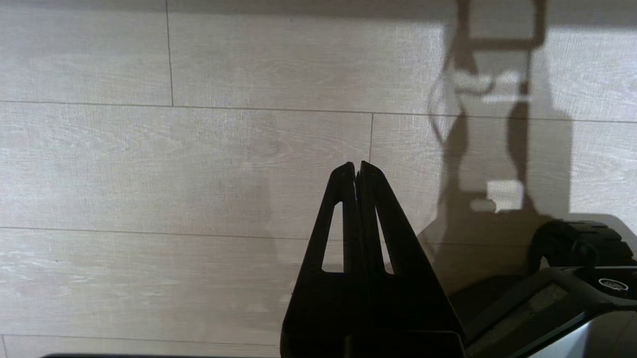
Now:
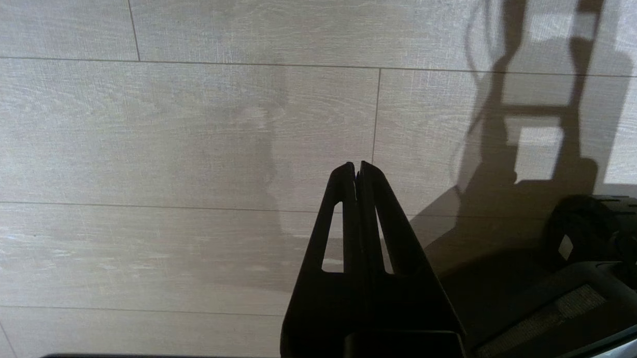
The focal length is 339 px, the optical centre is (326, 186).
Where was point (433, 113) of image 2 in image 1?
[418, 150]
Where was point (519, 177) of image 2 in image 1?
[498, 207]
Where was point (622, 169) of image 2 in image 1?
[588, 200]
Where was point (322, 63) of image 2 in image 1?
[324, 108]
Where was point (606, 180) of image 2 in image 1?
[575, 209]
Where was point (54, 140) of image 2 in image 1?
[90, 172]
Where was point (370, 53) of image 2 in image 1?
[363, 101]
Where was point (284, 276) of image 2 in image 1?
[287, 303]
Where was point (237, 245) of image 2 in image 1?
[244, 271]
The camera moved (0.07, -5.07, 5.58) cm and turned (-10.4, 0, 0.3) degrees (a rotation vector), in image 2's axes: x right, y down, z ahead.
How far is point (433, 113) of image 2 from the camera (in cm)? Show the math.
Same point in image 1: (418, 150)
Lens distortion: small
Without the rotation = (418, 150) rotated by (10.4, 0, -0.3) degrees = (421, 85)
Shift in y = 85 − 113 = -28 px
Pixels from centre = 85 − 186 = -101 px
Depth = (focal length × move down − pixels from centre × move ahead) ÷ shift = (339 × (-5.07) − (-101) × 5.58) ÷ (-28) = (-1718.73 − (-563.58)) ÷ (-28) = -1155.15 ÷ (-28) = 41.3 cm
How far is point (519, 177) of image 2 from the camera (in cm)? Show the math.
Same point in image 1: (498, 207)
Lens distortion: small
Without the rotation = (498, 207) rotated by (10.4, 0, -0.3) degrees = (499, 144)
Shift in y = 144 − 177 = -33 px
Pixels from centre = 144 − 186 = -42 px
Depth = (focal length × move down − pixels from centre × move ahead) ÷ shift = (339 × (-5.07) − (-42) × 5.58) ÷ (-33) = (-1718.73 − (-234.36)) ÷ (-33) = -1484.37 ÷ (-33) = 45.0 cm
